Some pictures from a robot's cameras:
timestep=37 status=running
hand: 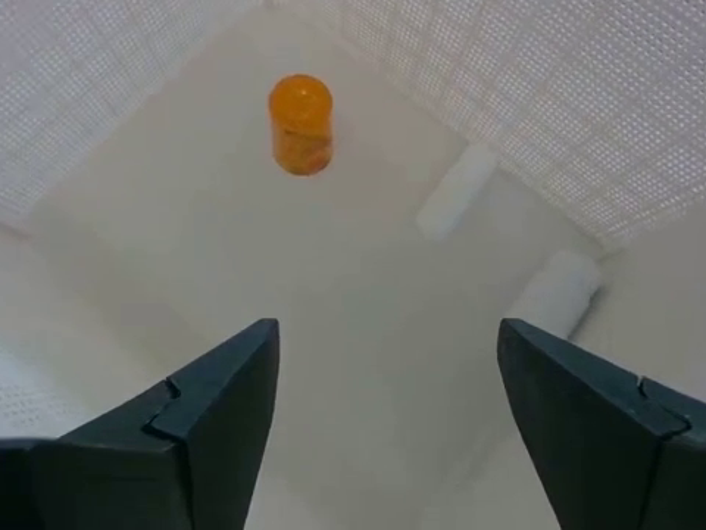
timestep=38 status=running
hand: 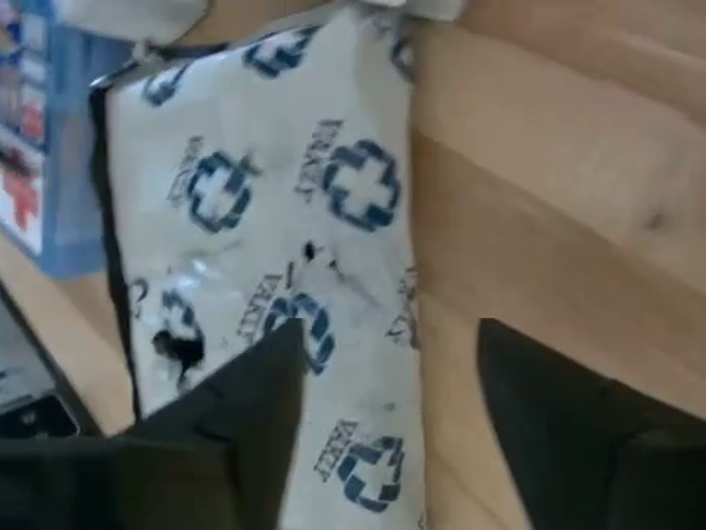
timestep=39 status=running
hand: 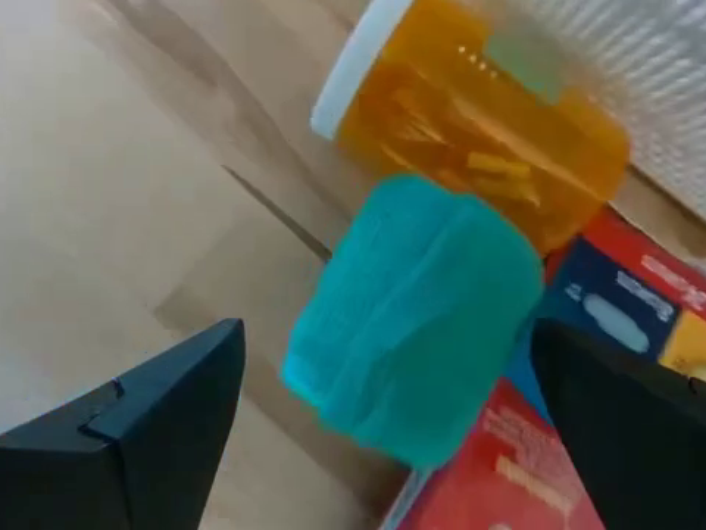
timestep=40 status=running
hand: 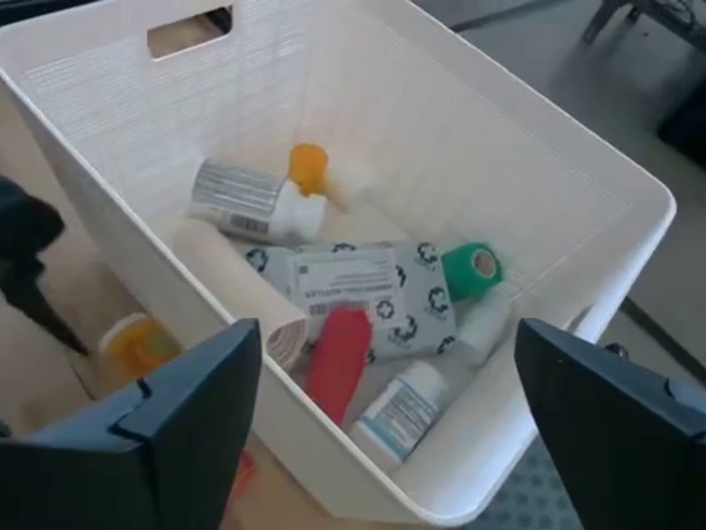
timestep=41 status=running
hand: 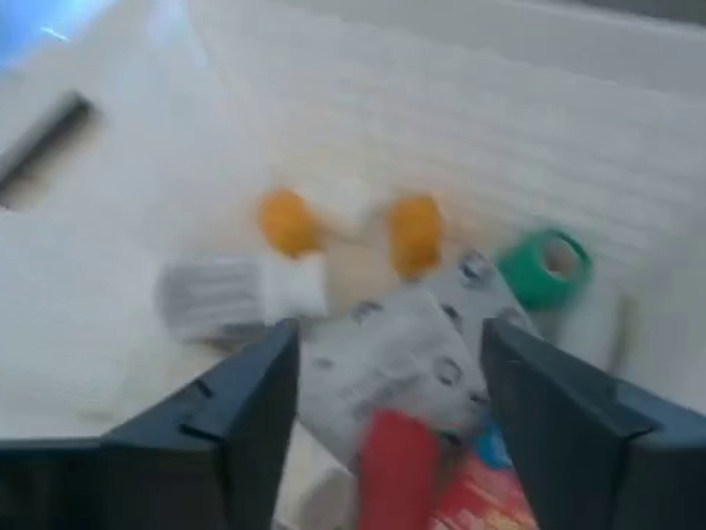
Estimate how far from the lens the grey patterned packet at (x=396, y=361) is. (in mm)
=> Maybe 310 mm.
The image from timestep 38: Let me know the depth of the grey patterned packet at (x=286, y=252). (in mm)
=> The depth is 135 mm.
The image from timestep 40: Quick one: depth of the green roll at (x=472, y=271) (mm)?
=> Approximately 440 mm.
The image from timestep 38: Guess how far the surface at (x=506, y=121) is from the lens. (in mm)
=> Maybe 134 mm.
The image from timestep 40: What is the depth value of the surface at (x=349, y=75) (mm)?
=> Depth: 474 mm.
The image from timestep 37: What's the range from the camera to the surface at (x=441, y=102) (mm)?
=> That's 329 mm.
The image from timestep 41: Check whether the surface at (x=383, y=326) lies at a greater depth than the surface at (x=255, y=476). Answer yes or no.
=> yes
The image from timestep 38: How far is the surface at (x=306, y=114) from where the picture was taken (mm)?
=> Roughly 127 mm.
